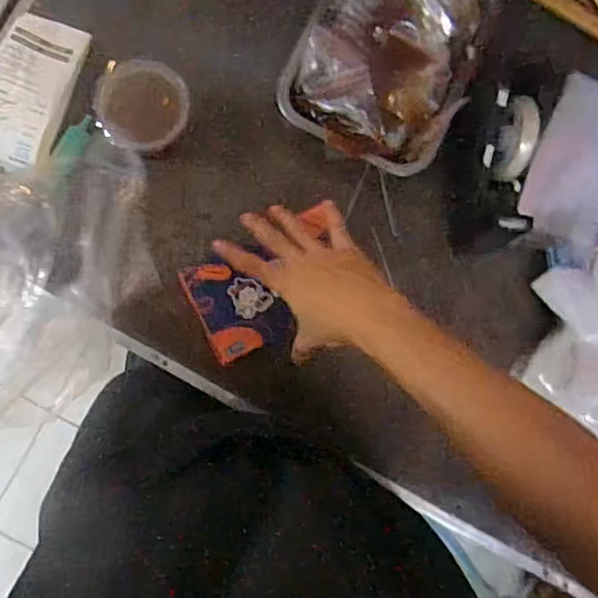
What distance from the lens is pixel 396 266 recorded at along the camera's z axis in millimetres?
754

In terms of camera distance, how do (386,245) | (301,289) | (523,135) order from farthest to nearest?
1. (386,245)
2. (523,135)
3. (301,289)

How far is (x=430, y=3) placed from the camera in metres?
0.714

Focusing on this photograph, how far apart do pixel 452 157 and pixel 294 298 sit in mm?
282

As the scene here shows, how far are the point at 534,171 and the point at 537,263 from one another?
0.127m

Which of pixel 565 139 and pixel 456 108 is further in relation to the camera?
pixel 565 139

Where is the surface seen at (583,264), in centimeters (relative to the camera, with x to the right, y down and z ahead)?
(33.0, -4.1, 74.9)

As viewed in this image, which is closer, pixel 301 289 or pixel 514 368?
pixel 301 289

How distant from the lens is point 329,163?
27.16 inches

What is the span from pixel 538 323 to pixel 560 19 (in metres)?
0.356

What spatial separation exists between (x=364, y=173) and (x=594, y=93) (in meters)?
0.301

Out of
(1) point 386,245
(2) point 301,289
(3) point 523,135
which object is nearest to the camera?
(2) point 301,289

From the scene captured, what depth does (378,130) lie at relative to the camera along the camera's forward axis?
0.692 m

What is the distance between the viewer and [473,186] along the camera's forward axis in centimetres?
70.8

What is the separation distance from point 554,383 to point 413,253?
218mm

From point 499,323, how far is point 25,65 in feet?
1.973

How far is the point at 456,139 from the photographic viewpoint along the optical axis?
0.706 meters

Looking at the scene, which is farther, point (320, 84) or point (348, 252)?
point (320, 84)

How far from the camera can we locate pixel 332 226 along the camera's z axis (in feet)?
1.993

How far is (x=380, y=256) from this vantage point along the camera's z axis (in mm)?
744

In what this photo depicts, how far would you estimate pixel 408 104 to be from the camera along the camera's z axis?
702mm

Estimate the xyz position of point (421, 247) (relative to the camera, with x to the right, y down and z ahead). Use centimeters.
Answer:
(14.4, -6.2, 74.6)

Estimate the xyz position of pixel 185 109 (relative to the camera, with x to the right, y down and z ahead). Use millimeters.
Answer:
(-115, -191, 601)
